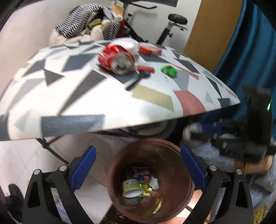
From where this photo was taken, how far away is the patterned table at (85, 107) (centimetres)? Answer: 16.2cm
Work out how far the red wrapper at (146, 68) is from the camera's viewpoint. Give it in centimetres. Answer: 27.3cm
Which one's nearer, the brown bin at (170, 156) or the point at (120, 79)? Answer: the point at (120, 79)
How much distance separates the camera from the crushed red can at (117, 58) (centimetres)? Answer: 21.0cm
